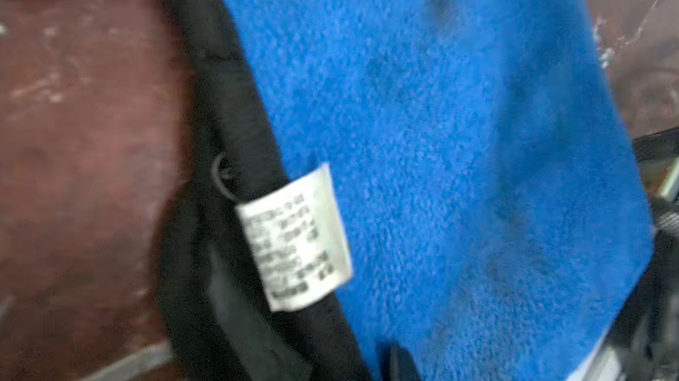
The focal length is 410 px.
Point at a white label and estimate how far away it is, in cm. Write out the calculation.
Location: (293, 223)
Edge pixels: (282, 188), (320, 299)
Size in pixels = √((320 - 282)² + (299 - 188)²) = 117 px
Actual size ≈ 2.2 cm
Distance from the camera = focal length × actual size / size in pixels = 410 × 2.2 / 117 = 7.7 cm
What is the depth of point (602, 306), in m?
0.133
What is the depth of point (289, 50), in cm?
8.9
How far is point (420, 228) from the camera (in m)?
0.104
